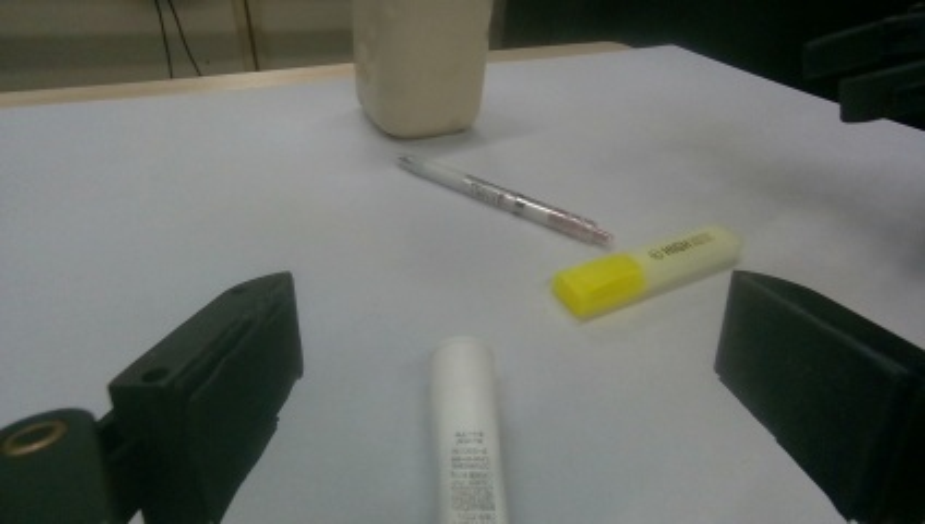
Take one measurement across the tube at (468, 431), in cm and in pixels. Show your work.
Physical size ≈ 2.0 cm
Edges: (432, 434), (498, 429)
Apparent size = √((498 - 432)² + (434 - 429)²) = 66 px
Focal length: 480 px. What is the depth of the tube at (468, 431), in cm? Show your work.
Distance from the camera = focal length · physical size / apparent size = 480 · 2.0 / 66 = 14.5 cm
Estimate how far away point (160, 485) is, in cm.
6.1
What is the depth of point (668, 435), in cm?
17.9
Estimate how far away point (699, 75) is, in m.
0.555
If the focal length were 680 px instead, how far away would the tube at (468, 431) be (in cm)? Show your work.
Distance from the camera = focal length · physical size / apparent size = 680 · 2.0 / 66 = 20.6 cm
